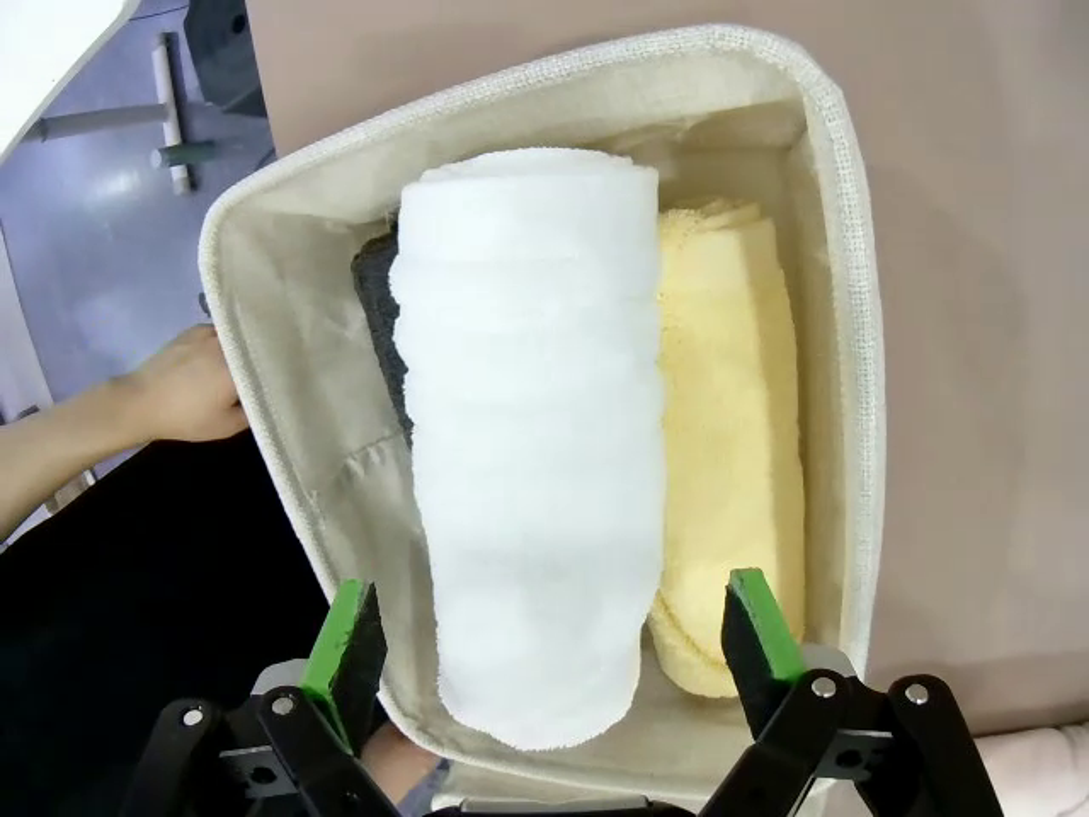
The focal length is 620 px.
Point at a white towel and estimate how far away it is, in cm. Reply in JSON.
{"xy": [523, 276], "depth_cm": 14.4}
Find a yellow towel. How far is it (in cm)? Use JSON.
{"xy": [735, 502], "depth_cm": 22.4}
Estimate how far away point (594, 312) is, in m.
0.15
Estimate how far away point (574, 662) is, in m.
0.16
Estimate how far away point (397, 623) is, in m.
0.30
